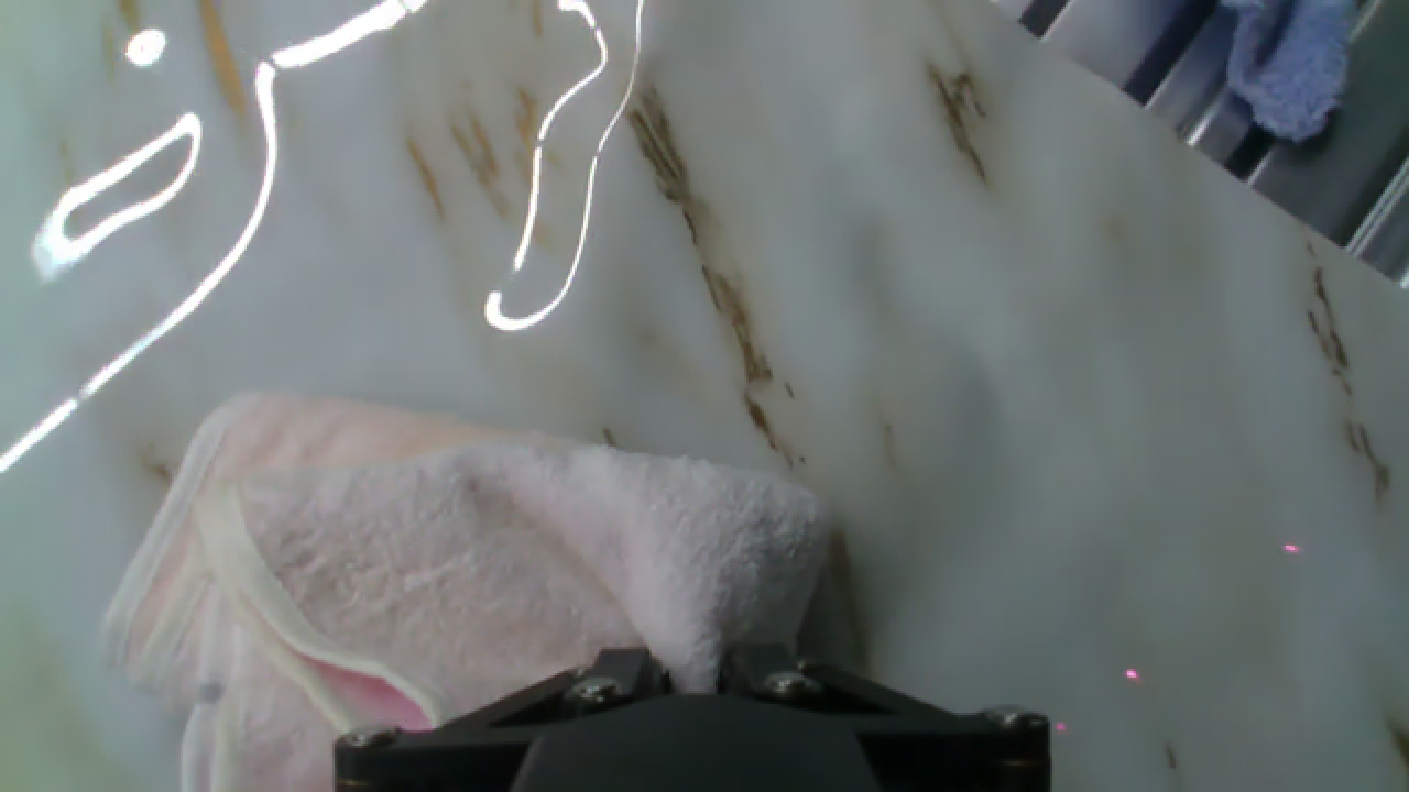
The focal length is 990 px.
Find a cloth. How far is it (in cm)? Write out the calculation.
Location: (1289, 58)
Edge pixels: (1229, 71), (1346, 71)
Size in pixels = 1346 - 1229 = 117 px
True size ≈ 3.4 cm
Depth = focal length * true size / size in pixels = 990 * 3.4 / 117 = 28.8 cm
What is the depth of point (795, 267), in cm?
31.2
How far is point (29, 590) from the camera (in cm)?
30.5
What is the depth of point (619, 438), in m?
0.307
